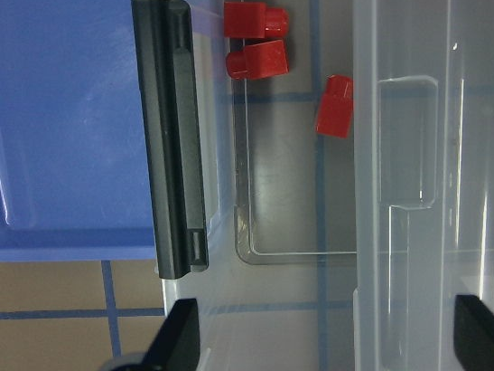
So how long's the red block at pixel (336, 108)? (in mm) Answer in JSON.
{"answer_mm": 56}
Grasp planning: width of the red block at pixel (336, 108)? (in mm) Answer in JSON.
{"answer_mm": 30}
